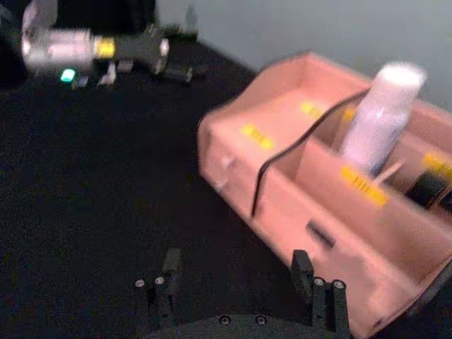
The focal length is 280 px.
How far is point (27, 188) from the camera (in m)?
0.37
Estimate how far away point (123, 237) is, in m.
0.32
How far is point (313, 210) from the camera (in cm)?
25.1
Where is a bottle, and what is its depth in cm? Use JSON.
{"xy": [380, 120], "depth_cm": 24.1}
